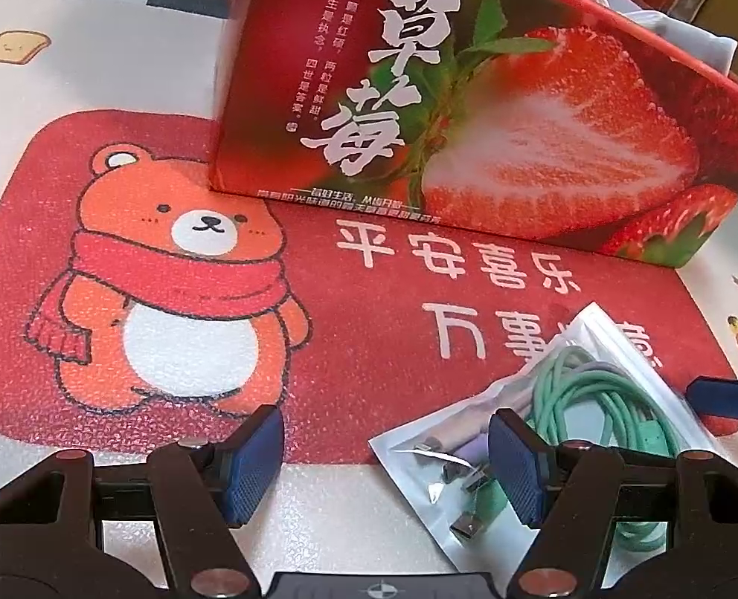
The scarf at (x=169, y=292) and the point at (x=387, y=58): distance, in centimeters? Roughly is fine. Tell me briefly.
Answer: About 12 centimetres, straight-line.
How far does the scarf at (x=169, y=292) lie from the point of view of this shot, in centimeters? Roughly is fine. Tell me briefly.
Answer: Depth: 19 centimetres.
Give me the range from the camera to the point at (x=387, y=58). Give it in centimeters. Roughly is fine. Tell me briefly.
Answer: Around 20 centimetres.
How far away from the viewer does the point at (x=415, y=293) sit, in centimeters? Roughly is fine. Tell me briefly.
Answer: The point at (x=415, y=293) sits about 24 centimetres away.
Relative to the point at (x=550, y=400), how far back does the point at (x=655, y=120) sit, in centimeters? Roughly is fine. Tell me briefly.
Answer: by 4 centimetres
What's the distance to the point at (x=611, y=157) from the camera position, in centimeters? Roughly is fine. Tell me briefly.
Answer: It's about 25 centimetres away.
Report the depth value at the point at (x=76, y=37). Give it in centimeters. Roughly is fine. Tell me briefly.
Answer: I'd estimate 29 centimetres.
